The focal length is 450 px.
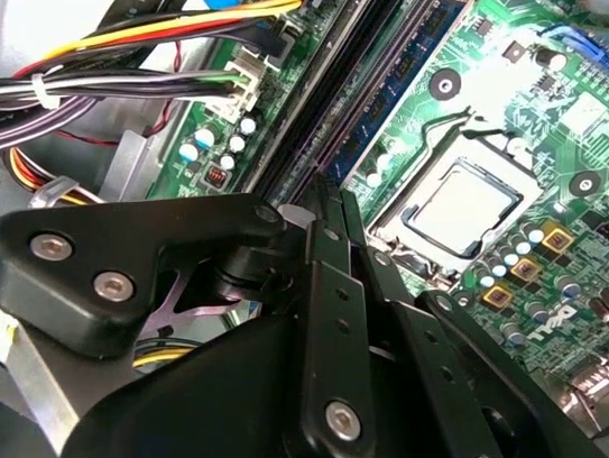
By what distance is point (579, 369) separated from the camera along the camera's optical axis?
0.773ft

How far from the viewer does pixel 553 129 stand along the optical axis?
0.176 metres

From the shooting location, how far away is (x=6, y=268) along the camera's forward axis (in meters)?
0.065

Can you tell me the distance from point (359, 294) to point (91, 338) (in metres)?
0.054

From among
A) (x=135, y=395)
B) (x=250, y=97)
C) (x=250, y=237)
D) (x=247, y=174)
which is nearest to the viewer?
(x=135, y=395)

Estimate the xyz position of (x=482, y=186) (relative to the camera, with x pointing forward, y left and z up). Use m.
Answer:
(0.185, -0.074, 0.017)

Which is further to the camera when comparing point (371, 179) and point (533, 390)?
point (371, 179)

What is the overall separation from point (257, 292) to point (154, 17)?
78 mm

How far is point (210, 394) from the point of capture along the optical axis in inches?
2.54

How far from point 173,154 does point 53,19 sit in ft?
0.240

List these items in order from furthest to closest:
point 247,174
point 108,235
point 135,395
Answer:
point 247,174 → point 108,235 → point 135,395

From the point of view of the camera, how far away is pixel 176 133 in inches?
7.49

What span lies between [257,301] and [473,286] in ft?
0.452

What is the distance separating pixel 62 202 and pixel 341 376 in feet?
0.501

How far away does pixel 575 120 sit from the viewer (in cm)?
17.4

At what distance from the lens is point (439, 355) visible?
0.088 m

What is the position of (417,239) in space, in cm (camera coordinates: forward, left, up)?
(19.9, -5.0, -0.5)

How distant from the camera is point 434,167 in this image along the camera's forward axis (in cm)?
18.3

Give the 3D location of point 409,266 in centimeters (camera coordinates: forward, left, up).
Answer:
(20.8, -4.9, -1.8)

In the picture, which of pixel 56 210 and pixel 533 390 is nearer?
pixel 56 210

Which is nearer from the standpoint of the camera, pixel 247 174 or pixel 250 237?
pixel 250 237

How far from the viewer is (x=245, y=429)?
6.2 cm

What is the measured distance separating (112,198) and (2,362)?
0.466ft
